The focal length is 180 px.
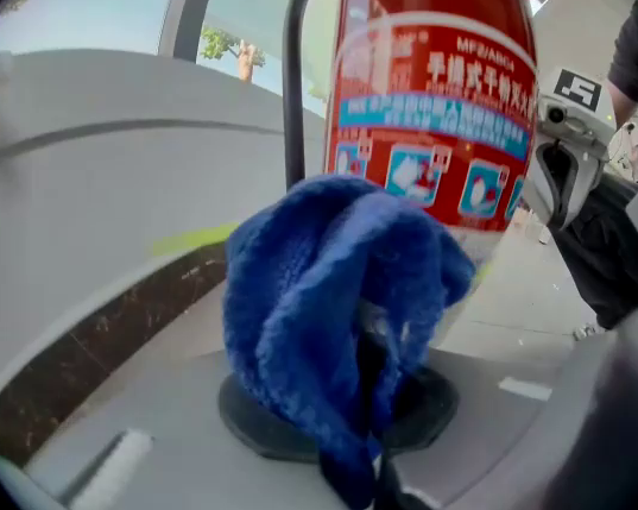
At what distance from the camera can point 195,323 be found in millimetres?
245

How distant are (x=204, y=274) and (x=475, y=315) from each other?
21.14 inches

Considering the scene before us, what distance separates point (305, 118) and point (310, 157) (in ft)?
0.445

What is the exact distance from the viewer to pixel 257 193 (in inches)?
14.98

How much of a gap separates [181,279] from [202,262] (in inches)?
1.89

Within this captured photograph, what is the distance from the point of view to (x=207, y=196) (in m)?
0.267

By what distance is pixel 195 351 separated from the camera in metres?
0.208

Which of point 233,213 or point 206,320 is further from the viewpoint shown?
point 233,213

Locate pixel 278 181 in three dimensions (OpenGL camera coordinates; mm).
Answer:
(-107, 191, -442)

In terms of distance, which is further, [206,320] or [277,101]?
[277,101]

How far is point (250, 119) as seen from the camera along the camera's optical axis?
28.8cm

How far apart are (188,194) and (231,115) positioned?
0.157 m

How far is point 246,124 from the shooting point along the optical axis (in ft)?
0.936

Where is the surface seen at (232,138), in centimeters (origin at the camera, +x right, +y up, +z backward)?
(-15.9, 20.6, -27.0)

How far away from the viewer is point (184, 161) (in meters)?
0.209

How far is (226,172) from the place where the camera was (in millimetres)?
287
